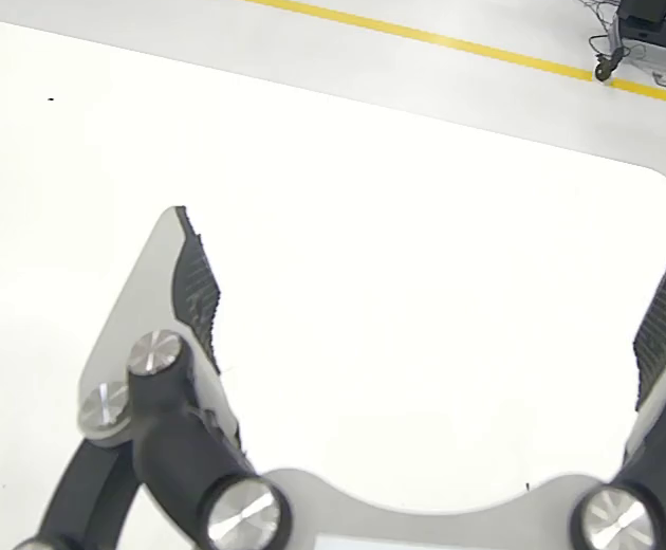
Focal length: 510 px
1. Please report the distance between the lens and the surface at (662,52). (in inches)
80.0 in from the camera.
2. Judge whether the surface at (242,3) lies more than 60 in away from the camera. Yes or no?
Yes
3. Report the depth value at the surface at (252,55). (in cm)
The depth is 179.6 cm.
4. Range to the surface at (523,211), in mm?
404 mm or so.
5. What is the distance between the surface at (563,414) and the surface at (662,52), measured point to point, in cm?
The distance is about 248.1 cm.
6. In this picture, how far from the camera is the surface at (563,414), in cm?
31.1 cm.
